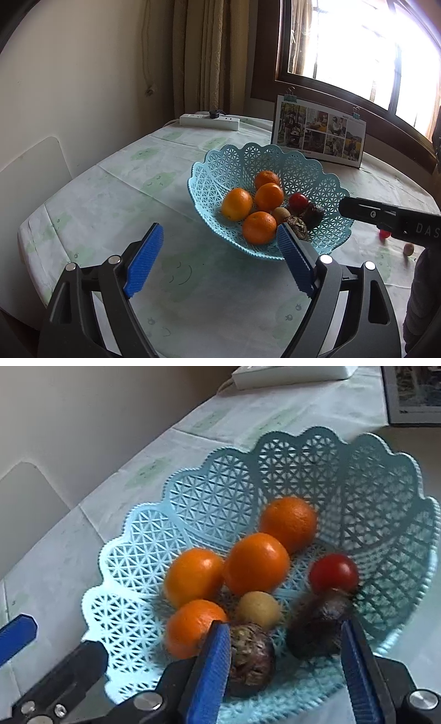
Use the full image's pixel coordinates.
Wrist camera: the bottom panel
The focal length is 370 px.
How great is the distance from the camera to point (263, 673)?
0.17 metres

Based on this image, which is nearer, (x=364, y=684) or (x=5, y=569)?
(x=364, y=684)

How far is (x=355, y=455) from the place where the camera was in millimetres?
229

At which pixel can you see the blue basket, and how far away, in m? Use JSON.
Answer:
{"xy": [349, 475], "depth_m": 0.236}

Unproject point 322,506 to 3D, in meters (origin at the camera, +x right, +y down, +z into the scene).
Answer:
(0.071, -0.027, 0.255)

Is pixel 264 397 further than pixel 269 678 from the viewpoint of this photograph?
Yes

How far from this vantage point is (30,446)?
680 millimetres

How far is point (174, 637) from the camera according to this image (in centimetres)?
20.8

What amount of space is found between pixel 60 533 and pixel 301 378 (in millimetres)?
378

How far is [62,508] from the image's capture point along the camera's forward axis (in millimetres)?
760

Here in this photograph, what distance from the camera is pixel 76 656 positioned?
0.497 ft

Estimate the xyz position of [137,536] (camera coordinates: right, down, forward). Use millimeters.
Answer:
(-63, -6, 275)

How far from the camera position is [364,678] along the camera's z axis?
0.08m

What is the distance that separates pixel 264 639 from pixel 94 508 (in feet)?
1.14

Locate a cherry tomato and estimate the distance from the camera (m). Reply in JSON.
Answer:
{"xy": [332, 573], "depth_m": 0.195}

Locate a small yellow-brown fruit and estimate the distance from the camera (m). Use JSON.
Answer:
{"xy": [257, 609], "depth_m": 0.201}

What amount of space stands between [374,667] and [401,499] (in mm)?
136

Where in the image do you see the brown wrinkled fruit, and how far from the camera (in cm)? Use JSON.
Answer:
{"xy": [251, 660], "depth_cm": 17.3}

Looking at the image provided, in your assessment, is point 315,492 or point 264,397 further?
point 264,397

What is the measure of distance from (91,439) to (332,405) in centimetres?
55.2

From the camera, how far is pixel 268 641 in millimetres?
182
